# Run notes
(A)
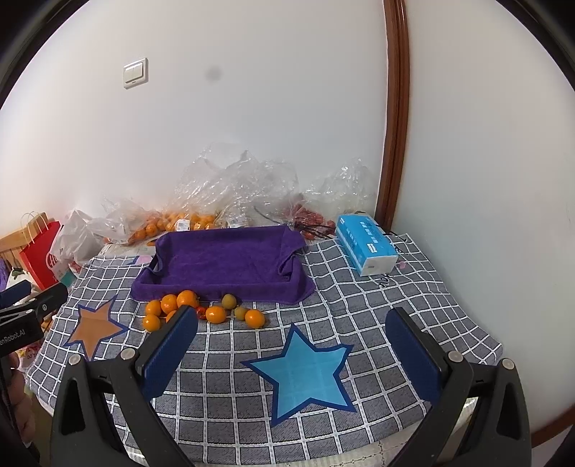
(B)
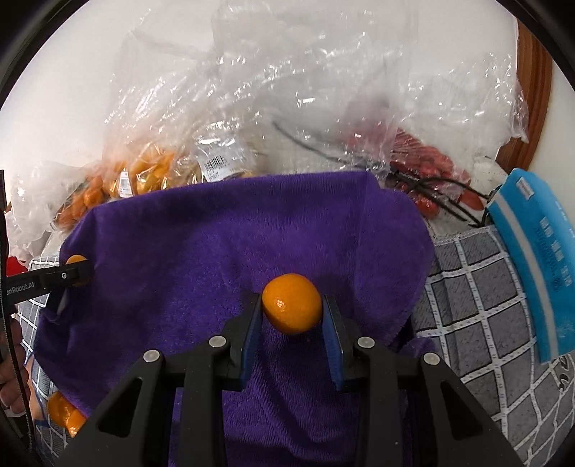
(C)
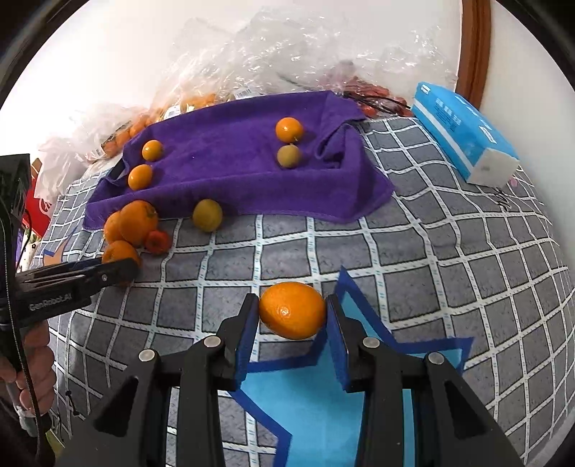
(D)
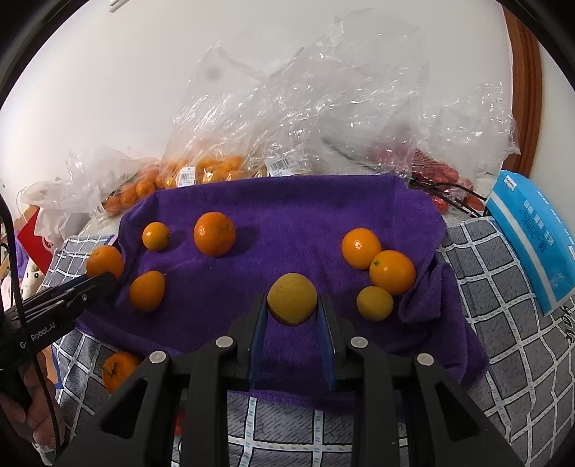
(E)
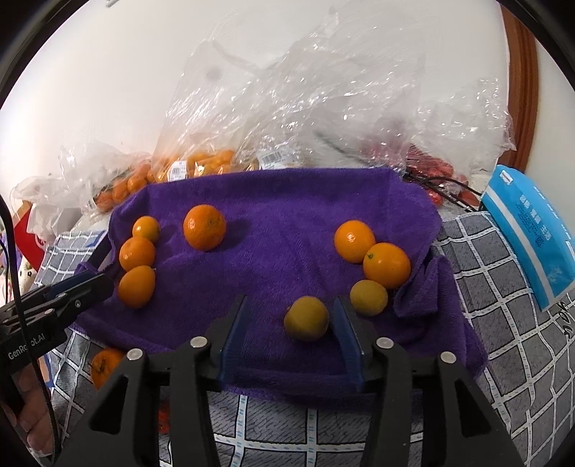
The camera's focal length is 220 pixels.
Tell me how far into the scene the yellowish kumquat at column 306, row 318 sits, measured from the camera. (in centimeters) 12.2 centimeters
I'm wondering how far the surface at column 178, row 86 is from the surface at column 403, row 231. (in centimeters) 34.6 centimeters
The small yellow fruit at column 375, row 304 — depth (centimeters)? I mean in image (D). 13.4 centimeters
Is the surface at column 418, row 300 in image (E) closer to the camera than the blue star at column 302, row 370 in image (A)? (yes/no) yes
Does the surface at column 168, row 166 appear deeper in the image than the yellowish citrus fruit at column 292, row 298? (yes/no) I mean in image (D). yes
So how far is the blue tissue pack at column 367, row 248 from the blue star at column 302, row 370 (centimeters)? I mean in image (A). 26.9 centimeters
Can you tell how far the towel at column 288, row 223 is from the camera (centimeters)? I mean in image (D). 22.8 centimeters
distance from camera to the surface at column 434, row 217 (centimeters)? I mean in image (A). 50.5 centimeters
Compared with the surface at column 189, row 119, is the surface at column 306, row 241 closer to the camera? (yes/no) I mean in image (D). yes
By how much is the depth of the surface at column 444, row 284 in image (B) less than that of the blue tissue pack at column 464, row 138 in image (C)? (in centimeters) 3.3 centimeters
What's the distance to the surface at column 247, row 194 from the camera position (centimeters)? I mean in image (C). 17.5 centimeters
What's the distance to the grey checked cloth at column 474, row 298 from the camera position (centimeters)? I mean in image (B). 11.7 centimeters
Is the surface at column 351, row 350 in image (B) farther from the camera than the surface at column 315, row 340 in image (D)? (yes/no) no
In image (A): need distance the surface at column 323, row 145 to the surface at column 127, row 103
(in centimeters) 64.2 centimeters
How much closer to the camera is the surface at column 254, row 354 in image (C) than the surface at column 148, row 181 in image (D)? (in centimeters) 21.9 centimeters
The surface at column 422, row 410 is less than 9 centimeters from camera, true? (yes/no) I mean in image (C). yes
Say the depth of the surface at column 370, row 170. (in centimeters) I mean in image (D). 24.4 centimeters
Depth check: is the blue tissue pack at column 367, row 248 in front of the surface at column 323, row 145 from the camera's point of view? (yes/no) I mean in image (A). yes
